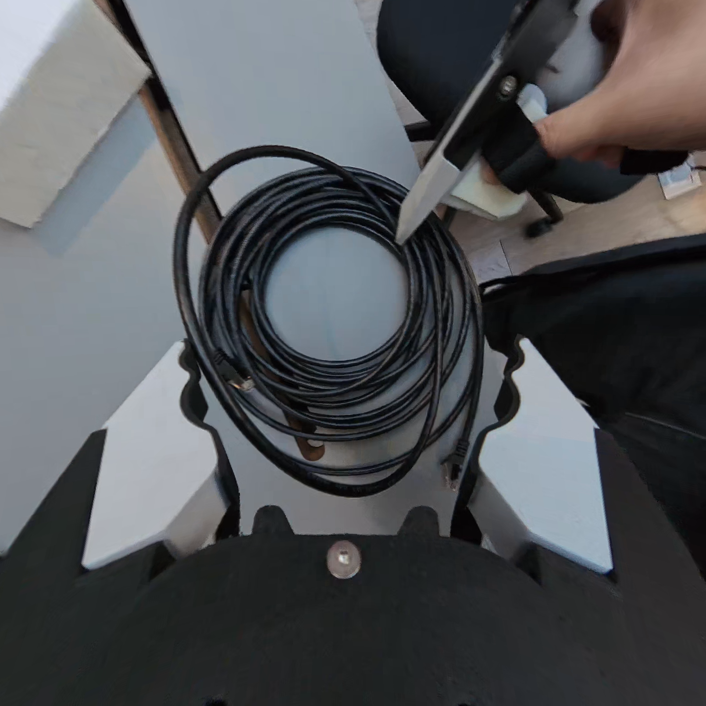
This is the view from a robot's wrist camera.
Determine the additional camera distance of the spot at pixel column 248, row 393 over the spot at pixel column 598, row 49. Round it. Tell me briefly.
The gap is 0.10 metres.
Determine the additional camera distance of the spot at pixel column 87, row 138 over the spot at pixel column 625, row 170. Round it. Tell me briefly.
The gap is 0.06 metres.
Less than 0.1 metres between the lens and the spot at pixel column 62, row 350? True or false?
false
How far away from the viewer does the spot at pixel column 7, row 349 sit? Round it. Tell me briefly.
Around 0.24 metres.
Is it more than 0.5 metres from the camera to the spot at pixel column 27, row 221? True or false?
false
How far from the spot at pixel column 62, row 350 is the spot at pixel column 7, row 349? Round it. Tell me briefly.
I get 0.04 metres.
